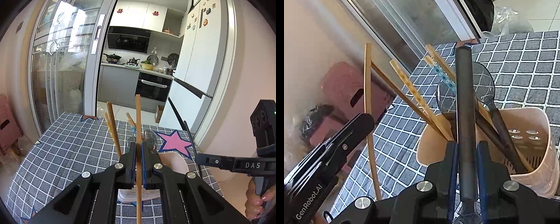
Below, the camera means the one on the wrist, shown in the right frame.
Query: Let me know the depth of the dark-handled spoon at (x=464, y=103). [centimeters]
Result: 12.5
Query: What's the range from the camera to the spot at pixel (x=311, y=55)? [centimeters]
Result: 147.2
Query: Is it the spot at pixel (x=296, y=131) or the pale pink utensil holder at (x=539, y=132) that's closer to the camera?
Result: pale pink utensil holder at (x=539, y=132)
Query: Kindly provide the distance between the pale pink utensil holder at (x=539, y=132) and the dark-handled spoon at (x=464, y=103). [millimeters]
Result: 145
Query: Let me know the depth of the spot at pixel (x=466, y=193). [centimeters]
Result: 11.5
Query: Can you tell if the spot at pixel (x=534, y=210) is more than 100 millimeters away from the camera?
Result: no
